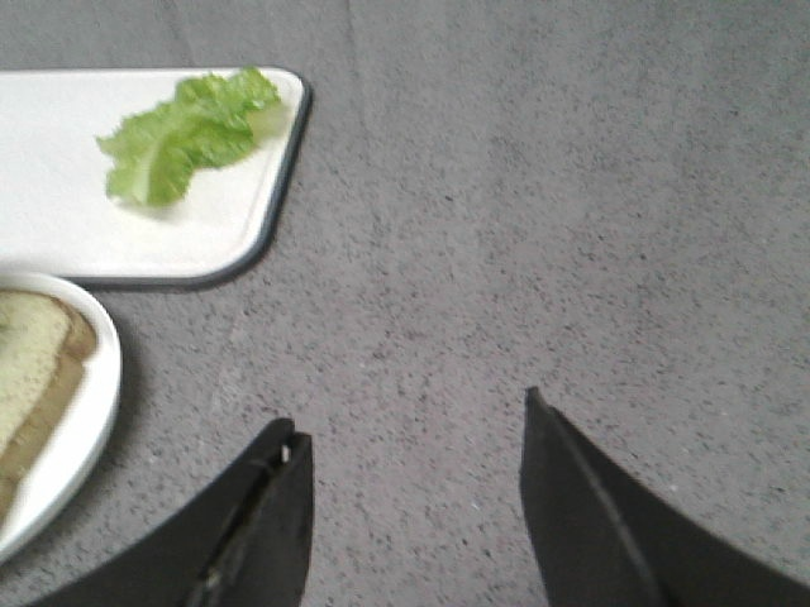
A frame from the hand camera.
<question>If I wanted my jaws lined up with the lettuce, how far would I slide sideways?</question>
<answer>The lateral offset of the lettuce from the gripper fingertips is 15 centimetres to the left.</answer>
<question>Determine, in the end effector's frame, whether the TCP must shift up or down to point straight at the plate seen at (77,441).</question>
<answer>In gripper coordinates, the vertical direction toward the plate seen at (77,441) is down.</answer>
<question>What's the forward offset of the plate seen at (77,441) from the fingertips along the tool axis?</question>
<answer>For the fingertips to be even with the plate seen at (77,441), the arm must advance 15 centimetres.</answer>
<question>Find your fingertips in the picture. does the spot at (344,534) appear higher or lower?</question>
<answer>In the picture, the spot at (344,534) appears lower than the fingertips.</answer>
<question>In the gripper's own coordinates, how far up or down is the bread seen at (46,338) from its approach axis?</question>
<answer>The gripper's vertical error to the bread seen at (46,338), expressed in its own frame, is 7 centimetres down.</answer>
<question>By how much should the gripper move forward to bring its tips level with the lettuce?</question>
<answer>Only counting the approach direction, the lettuce is forward of the fingertip plane by 36 centimetres.</answer>
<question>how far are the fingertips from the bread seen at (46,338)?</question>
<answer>Distance from the fingertips to the bread seen at (46,338): 28 centimetres.</answer>
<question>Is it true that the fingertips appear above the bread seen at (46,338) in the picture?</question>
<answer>No.</answer>
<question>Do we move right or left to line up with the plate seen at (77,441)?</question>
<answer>Horizontally, the plate seen at (77,441) is offset from the gripper to the left.</answer>
